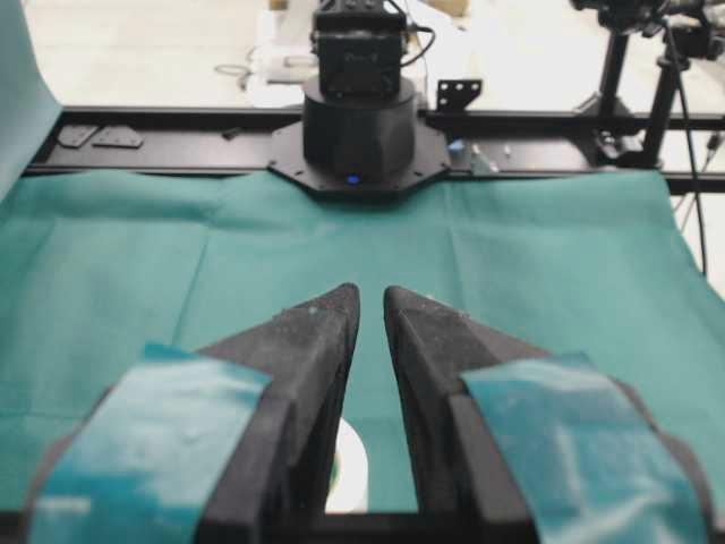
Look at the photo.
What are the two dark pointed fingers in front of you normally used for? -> Gripping and picking up objects
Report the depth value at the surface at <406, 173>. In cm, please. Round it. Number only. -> 80
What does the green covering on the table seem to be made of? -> Fabric
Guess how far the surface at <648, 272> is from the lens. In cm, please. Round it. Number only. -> 67
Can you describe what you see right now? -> My two dark gripper fingers, with teal tape on them, are over a table covered in a creased green cloth, with a partly hidden round white object between them and a black robot base at the far edge.
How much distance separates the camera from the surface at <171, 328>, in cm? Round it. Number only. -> 60
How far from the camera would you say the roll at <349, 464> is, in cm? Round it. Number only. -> 40
